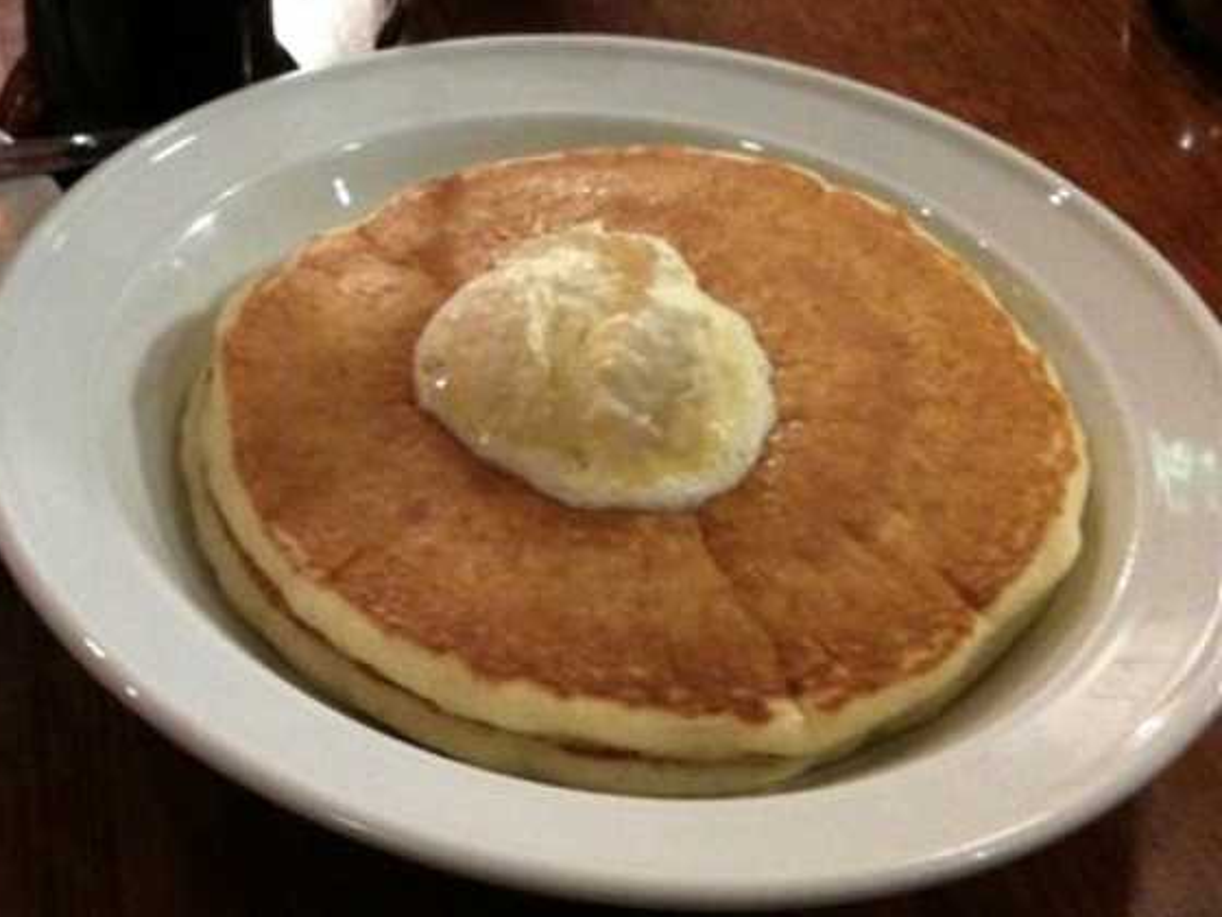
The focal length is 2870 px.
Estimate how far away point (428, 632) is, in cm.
52.3
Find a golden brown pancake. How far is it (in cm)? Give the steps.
Position in the image: (636, 594)
Endpoints: (197, 437), (1081, 503)
Size in the image = √((1081 − 197)² + (503 − 437)²) = 886 px
True size ≈ 16.9 cm
Depth = focal length × true size ÷ size in the image = 2870 × 16.9 ÷ 886 = 54.7 cm
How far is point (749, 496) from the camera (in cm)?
54.7
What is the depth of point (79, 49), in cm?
68.0
